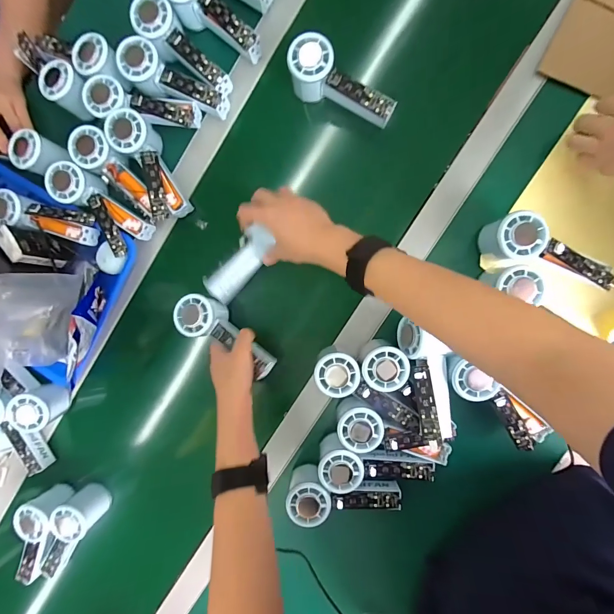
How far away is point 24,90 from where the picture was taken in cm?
51.9

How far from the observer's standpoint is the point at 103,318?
1.574ft

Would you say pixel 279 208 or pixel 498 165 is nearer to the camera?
pixel 279 208

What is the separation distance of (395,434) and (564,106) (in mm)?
475

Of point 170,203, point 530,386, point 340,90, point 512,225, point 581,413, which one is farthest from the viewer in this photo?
point 170,203

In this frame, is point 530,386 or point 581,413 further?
point 530,386

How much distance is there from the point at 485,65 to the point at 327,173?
492mm

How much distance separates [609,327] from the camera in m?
0.417

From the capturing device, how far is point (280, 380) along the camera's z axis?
567 millimetres

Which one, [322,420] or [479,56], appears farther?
[479,56]

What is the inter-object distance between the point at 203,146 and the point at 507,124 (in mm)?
429

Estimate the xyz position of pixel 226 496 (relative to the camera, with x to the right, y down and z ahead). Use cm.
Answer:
(-8.3, 19.5, 33.4)

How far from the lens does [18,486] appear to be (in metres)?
0.548

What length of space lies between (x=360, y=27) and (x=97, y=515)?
973 millimetres

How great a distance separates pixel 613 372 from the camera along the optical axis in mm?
183

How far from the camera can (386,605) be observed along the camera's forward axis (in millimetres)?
522

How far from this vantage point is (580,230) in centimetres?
46.0

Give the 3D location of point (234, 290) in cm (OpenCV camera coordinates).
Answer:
(-10.3, -2.4, 46.3)

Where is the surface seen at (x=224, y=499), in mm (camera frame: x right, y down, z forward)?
(-85, 197, 333)

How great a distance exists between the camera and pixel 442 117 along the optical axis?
2.898ft

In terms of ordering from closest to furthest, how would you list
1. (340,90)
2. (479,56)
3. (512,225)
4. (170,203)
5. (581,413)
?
(581,413), (512,225), (340,90), (170,203), (479,56)

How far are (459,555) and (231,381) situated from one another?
374 millimetres

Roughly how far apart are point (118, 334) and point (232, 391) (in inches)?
10.67
